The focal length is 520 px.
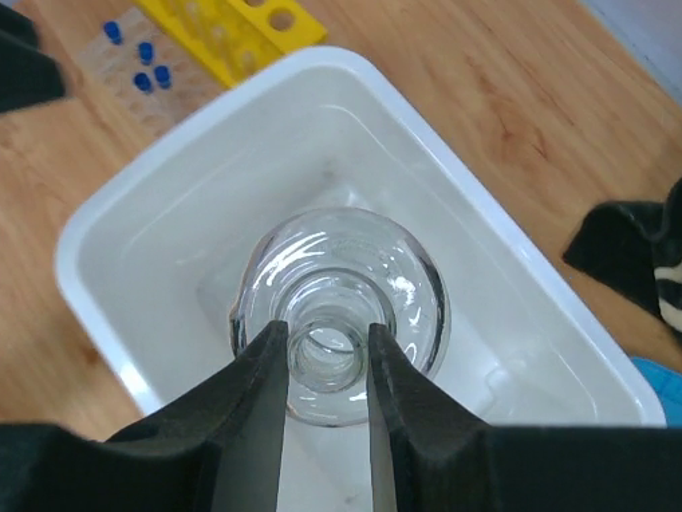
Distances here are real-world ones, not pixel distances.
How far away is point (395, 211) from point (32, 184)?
0.35 m

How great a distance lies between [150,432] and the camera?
7.2cm

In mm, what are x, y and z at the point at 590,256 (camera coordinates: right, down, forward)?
(227, 1, 469)

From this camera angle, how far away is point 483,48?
51.7cm

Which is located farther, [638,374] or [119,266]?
[119,266]

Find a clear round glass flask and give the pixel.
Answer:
(342, 288)

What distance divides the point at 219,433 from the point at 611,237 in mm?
477

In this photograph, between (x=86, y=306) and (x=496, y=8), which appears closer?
(x=86, y=306)

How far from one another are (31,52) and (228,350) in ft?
1.10

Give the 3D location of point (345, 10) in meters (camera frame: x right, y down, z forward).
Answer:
(0.004, -0.248, 0.528)

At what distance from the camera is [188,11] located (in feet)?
1.54

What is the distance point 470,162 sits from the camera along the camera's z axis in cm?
49.8

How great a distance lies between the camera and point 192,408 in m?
0.08

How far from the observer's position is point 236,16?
17.24 inches

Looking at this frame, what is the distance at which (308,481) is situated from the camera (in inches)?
17.71

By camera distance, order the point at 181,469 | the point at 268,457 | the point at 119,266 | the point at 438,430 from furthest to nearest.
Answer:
the point at 119,266
the point at 268,457
the point at 438,430
the point at 181,469

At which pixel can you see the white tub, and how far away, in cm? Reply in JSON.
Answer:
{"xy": [194, 148], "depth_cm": 32.6}

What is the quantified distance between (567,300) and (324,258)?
187 mm

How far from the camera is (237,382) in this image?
0.10 metres
